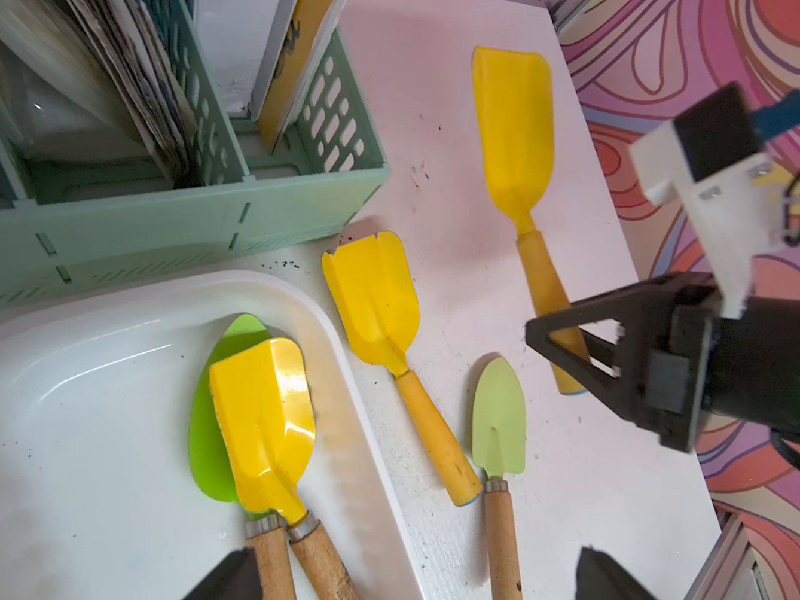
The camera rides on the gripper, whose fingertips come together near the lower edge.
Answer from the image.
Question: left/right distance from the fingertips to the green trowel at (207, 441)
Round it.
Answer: 12 centimetres to the left

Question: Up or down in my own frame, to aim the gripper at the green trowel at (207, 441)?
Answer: down

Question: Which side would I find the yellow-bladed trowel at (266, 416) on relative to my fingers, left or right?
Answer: left

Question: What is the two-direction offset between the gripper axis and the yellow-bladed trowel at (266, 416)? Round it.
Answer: 8 centimetres to the left, 5 centimetres down

